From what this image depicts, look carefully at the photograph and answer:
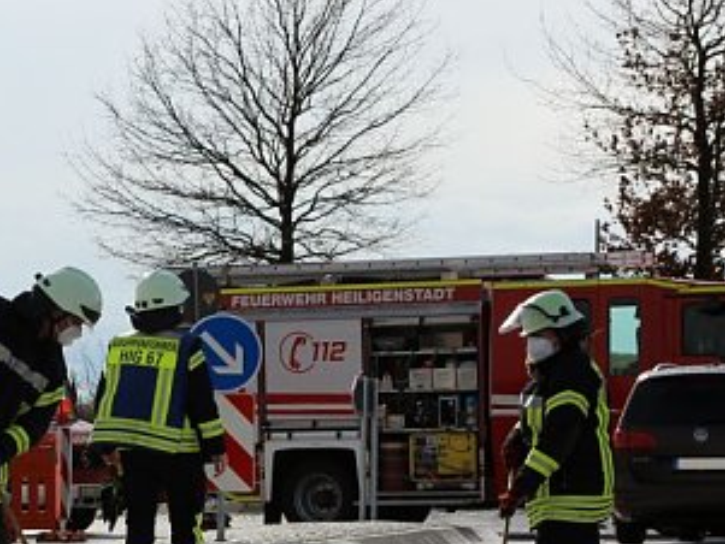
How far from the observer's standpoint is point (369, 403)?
92.0ft

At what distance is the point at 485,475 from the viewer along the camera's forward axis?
30.4 meters

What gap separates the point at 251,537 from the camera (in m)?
23.2

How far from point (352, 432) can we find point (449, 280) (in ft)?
6.52

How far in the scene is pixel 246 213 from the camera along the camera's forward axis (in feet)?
160

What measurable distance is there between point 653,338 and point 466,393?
209 centimetres

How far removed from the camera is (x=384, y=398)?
101ft

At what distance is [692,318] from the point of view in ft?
99.1

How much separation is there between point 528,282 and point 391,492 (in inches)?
106

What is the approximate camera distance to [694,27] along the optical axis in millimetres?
45282

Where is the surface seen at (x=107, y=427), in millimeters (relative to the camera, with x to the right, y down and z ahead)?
(-1277, 777, 14353)

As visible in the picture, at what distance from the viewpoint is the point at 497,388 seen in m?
30.7

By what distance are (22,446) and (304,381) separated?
18467 mm

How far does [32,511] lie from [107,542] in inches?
65.6

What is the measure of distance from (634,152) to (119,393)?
102ft

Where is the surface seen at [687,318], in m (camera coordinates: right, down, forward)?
(3.36, 0.49, 30.21)

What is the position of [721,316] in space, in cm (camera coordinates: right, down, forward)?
(371, 47, 3023)

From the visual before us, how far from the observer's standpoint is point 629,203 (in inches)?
1779
